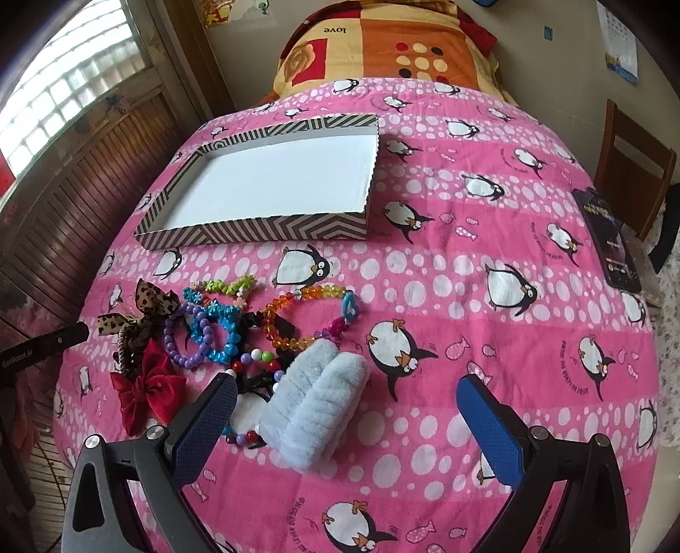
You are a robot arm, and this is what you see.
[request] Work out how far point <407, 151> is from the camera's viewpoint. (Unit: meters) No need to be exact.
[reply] 0.31 meters
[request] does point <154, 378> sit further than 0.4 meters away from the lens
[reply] no
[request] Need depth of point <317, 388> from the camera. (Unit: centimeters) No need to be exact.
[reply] 15 centimeters
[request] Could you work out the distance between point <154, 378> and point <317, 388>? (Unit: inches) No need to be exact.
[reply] 6 inches
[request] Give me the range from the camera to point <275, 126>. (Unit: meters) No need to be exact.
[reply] 0.34 meters
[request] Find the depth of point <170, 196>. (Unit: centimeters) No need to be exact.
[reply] 33 centimeters
